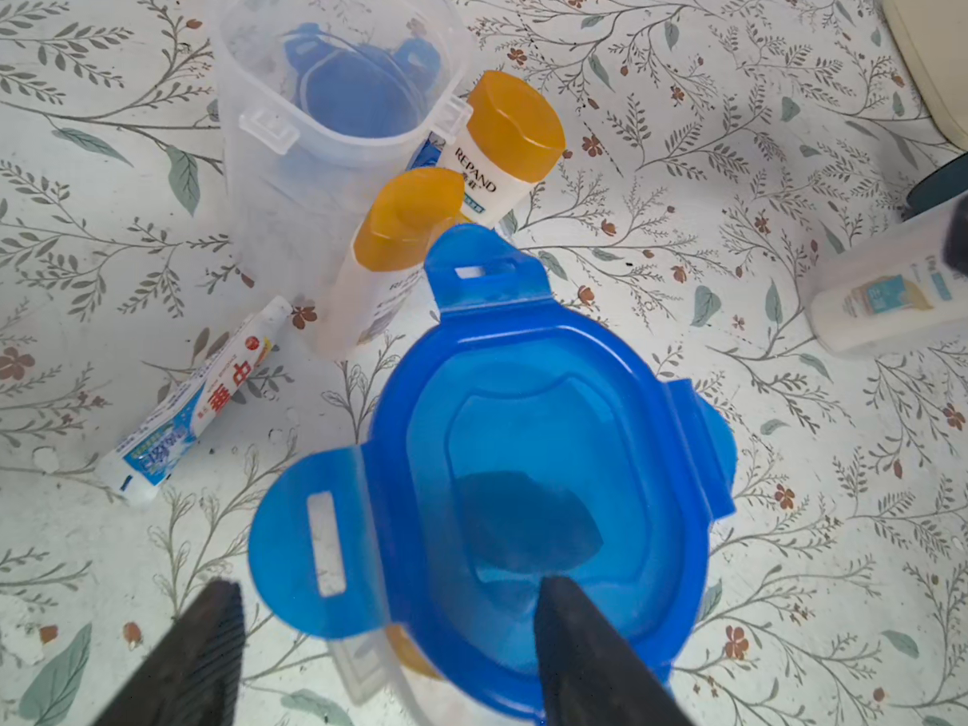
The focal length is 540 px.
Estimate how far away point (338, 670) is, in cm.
22.0
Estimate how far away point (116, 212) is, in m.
0.267
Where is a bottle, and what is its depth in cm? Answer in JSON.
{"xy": [417, 204], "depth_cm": 17.7}
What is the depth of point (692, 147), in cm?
39.5
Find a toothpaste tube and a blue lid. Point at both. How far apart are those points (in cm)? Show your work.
Toothpaste tube: pixel (134, 468), depth: about 22.0 cm
Blue lid: pixel (539, 461), depth: about 12.2 cm
Gap across the image: about 14.4 cm
Depth gap = 22.0 - 12.2 = 9.8 cm
Distance = sqrt(gap across the image^2 + depth gap^2) = sqrt(14.4^2 + 9.8^2) = 17.4 cm
